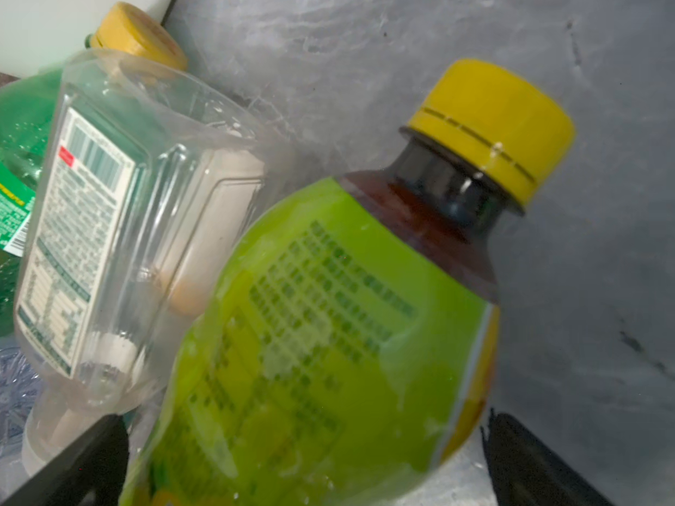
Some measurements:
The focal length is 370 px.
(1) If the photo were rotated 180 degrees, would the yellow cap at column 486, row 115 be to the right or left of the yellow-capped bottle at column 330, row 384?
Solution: Left
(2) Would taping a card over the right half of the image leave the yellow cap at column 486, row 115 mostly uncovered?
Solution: No
